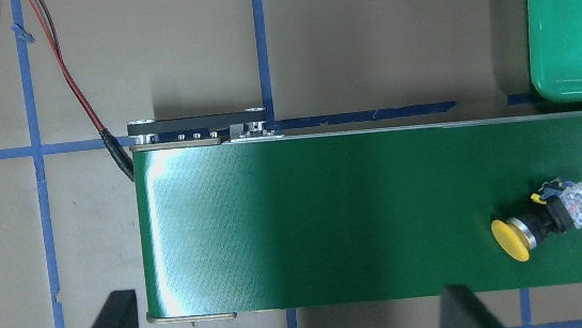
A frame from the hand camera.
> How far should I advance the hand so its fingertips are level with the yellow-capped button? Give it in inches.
Approx. 9.9in.
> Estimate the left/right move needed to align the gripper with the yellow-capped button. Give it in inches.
8.2in right.
